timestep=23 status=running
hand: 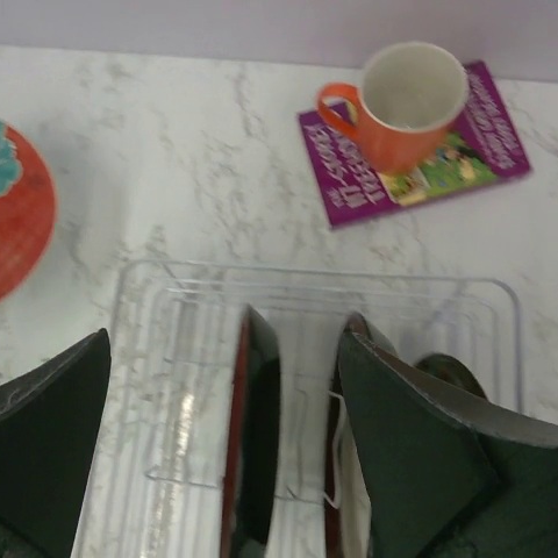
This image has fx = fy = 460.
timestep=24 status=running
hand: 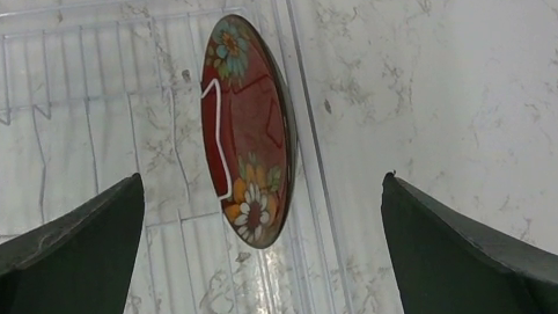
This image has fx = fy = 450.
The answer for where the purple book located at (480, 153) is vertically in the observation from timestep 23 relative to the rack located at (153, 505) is up.
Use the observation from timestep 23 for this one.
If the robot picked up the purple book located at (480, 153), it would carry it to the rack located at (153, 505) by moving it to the left in the frame.
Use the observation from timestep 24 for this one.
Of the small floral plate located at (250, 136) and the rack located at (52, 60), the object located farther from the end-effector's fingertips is the rack.
